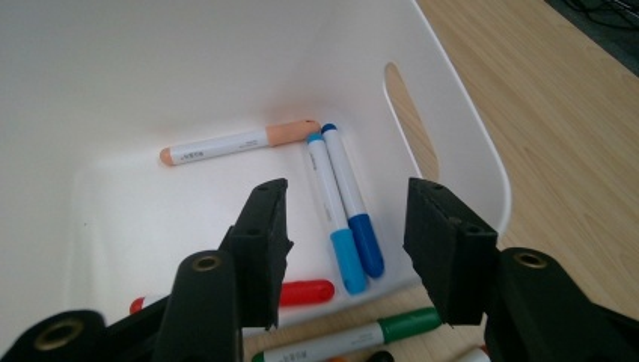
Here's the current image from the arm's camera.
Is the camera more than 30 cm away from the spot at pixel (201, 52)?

No.

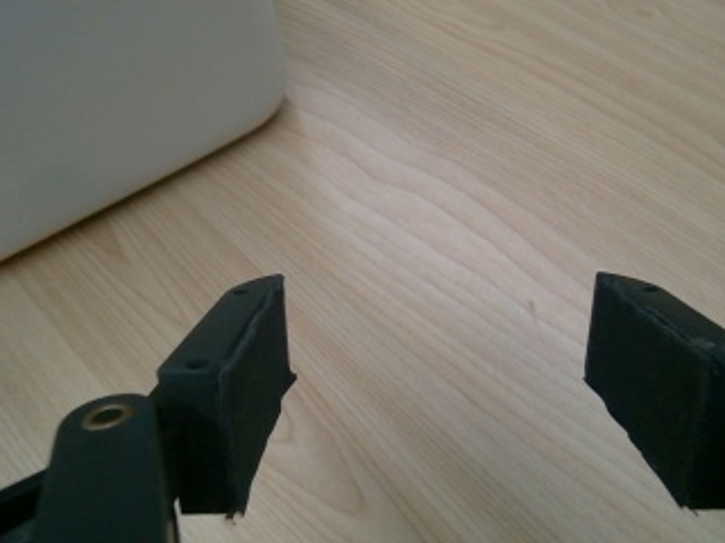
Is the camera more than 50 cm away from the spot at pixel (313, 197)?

No.

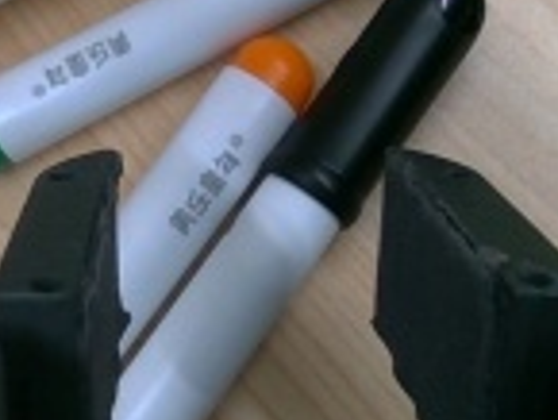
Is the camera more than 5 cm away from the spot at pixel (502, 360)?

Yes.

